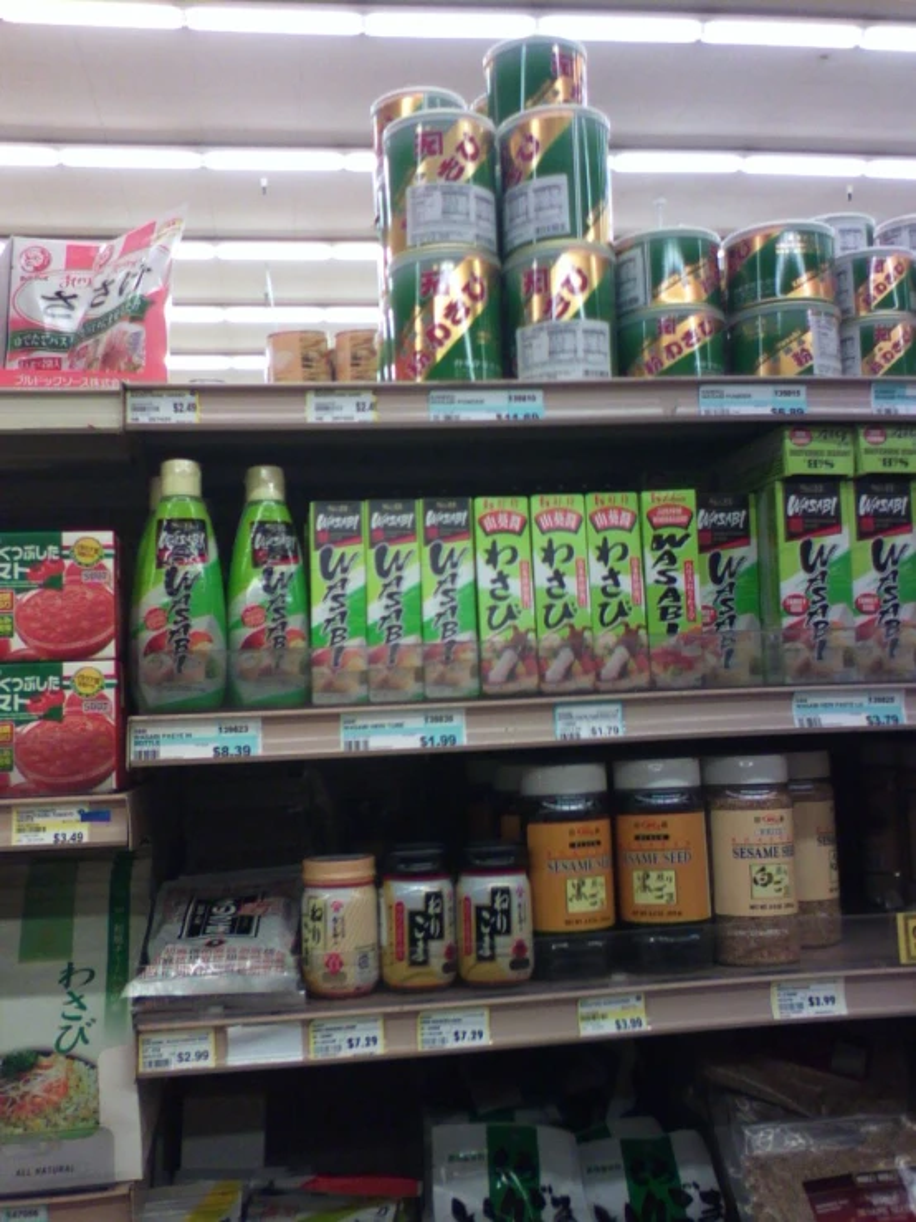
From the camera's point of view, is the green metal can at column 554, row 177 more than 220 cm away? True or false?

False

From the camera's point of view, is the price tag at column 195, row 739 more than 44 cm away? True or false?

True

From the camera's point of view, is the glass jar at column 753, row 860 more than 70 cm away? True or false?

True

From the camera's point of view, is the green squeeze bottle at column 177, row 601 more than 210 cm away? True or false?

False

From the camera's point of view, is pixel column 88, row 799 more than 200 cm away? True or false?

False

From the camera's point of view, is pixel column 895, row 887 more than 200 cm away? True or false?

False

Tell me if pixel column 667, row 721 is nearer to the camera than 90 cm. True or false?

False

